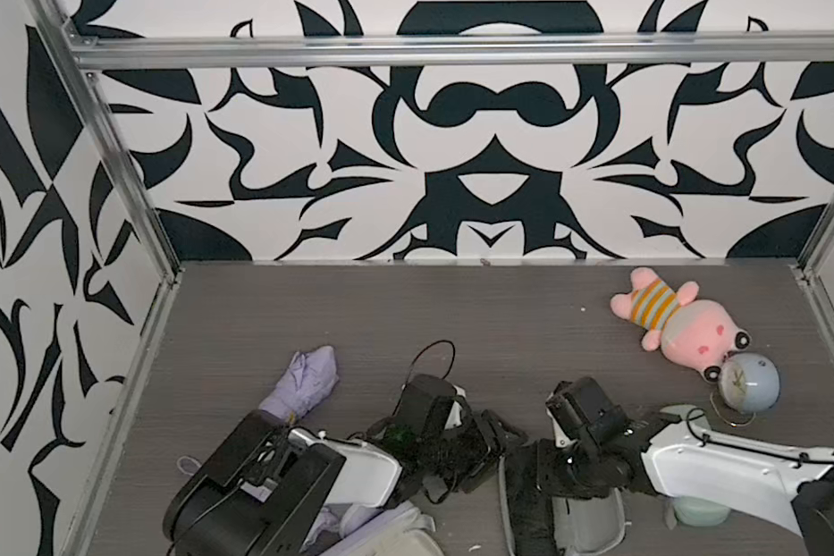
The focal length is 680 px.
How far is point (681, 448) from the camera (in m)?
0.63
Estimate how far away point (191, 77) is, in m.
1.00
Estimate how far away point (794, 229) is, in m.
1.21
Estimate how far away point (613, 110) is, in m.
1.05
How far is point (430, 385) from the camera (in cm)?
80.6
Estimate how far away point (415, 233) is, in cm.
122.2
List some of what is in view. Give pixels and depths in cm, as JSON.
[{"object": "pink plush pig toy", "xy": [700, 335], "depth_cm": 104.8}, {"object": "blue round alarm clock", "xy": [748, 383], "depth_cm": 97.4}]
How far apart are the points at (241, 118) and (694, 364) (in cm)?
79.7
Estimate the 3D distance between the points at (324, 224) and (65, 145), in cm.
40.4
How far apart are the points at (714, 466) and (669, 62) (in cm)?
65.3
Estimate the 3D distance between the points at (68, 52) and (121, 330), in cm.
44.0
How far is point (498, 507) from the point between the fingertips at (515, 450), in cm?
8.3
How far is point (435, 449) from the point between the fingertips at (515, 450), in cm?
16.4
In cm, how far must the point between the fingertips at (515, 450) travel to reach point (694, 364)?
32.6
